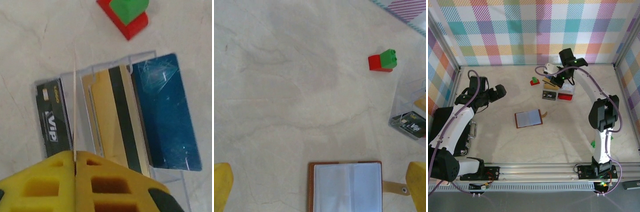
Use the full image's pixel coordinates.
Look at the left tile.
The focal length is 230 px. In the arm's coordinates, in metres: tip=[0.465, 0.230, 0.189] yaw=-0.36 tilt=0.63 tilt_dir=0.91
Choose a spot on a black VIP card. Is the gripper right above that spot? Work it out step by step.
Black VIP card: at (54, 118)
Where the gripper would land: (44, 132)
Offset right in the image ≈ 0.008 m
Offset up in the image ≈ 0.014 m
Image right, in the arm's axes = (cos(yaw), sin(yaw)) = (cos(-0.36), sin(-0.36)) = (0.936, -0.352)
Image up, in the arm's axes = (-sin(yaw), cos(yaw)) = (0.352, 0.936)
Move = offset right × image right + offset up × image up = 0.008 × (0.936, -0.352) + 0.014 × (0.352, 0.936) = (0.012, 0.010) m
Goal = tip + move = (0.465, 0.230) + (0.012, 0.010) = (0.477, 0.240) m
Distance to move = √(0.012² + 0.010²) = 0.016 m
Lined up (within 0.02 m)? 0.016 < 0.02, so yes
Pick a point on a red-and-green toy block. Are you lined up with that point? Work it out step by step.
Red-and-green toy block: at (129, 9)
Where the gripper would land: (44, 132)
Offset right in the image ≈ 0.084 m
Offset up in the image ≈ 0.126 m
Image right, in the arm's axes = (cos(yaw), sin(yaw)) = (cos(-0.36), sin(-0.36)) = (0.936, -0.352)
Image up, in the arm's axes = (-sin(yaw), cos(yaw)) = (0.352, 0.936)
Move = offset right × image right + offset up × image up = 0.084 × (0.936, -0.352) + 0.126 × (0.352, 0.936) = (0.123, 0.088) m
Goal = tip + move = (0.465, 0.230) + (0.123, 0.088) = (0.588, 0.318) m
Distance to move = √(0.123² + 0.088²) = 0.151 m
Lined up (within 0.02 m)? 0.151 ≥ 0.02, so no
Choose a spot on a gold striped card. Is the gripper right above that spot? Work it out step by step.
Gold striped card: at (113, 118)
Where the gripper would land: (44, 132)
Offset right in the image ≈ 0.052 m
Offset up in the image ≈ 0.014 m
Image right, in the arm's axes = (cos(yaw), sin(yaw)) = (cos(-0.36), sin(-0.36)) = (0.936, -0.352)
Image up, in the arm's axes = (-sin(yaw), cos(yaw)) = (0.352, 0.936)
Move = offset right × image right + offset up × image up = 0.052 × (0.936, -0.352) + 0.014 × (0.352, 0.936) = (0.054, -0.005) m
Goal = tip + move = (0.465, 0.230) + (0.054, -0.005) = (0.519, 0.225) m
Distance to move = √(0.054² + (-0.005)²) = 0.054 m
Lined up (within 0.02 m)? 0.054 ≥ 0.02, so no
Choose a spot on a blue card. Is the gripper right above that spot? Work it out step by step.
Blue card: at (166, 113)
Where the gripper would land: (44, 132)
Offset right in the image ≈ 0.082 m
Offset up in the image ≈ 0.019 m
Image right, in the arm's axes = (cos(yaw), sin(yaw)) = (cos(-0.36), sin(-0.36)) = (0.936, -0.352)
Image up, in the arm's axes = (-sin(yaw), cos(yaw)) = (0.352, 0.936)
Move = offset right × image right + offset up × image up = 0.082 × (0.936, -0.352) + 0.019 × (0.352, 0.936) = (0.083, -0.011) m
Goal = tip + move = (0.465, 0.230) + (0.083, -0.011) = (0.548, 0.219) m
Distance to move = √(0.083² + (-0.011)²) = 0.084 m
Lined up (within 0.02 m)? 0.084 ≥ 0.02, so no
